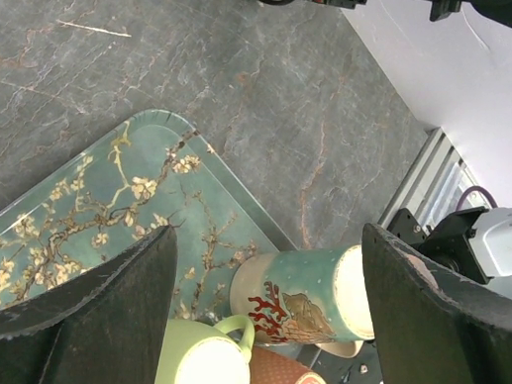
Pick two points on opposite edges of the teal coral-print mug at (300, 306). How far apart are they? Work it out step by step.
Physical span ≈ 7.7 cm
Edge pixels: (296, 252), (304, 342)
Span in the image = √((304 − 296)² + (342 − 252)²) = 90 px
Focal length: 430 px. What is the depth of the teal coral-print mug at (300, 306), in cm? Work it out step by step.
Depth = focal length × physical span ÷ span in the image = 430 × 7.7 ÷ 90 = 36.8 cm
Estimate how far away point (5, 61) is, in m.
0.36
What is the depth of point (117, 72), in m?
0.42
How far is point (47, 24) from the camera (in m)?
0.39
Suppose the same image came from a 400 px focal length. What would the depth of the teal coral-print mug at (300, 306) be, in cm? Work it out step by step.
Depth = focal length × physical span ÷ span in the image = 400 × 7.7 ÷ 90 = 34.2 cm
